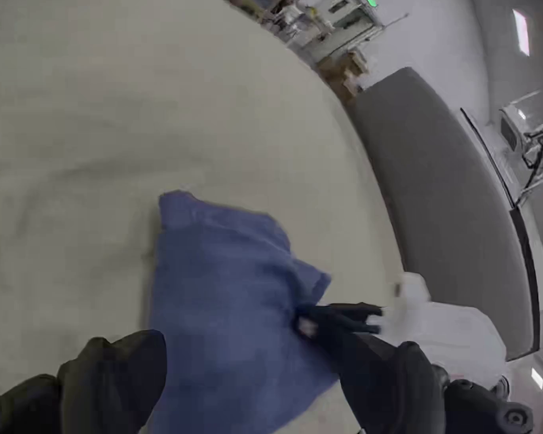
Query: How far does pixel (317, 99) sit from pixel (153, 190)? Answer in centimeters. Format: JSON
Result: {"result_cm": 77.6}
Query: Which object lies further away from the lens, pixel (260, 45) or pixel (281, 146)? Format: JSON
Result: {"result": "pixel (260, 45)"}
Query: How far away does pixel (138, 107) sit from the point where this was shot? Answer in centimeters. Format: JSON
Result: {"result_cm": 19.6}
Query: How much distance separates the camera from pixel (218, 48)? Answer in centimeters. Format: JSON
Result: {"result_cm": 38.1}
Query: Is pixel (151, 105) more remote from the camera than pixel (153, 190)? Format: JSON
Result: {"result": true}
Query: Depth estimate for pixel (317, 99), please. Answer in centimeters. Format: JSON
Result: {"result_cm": 77.2}
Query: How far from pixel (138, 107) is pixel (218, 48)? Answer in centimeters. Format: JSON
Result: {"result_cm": 30.2}
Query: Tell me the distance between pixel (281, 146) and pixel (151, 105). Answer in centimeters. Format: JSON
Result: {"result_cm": 24.1}
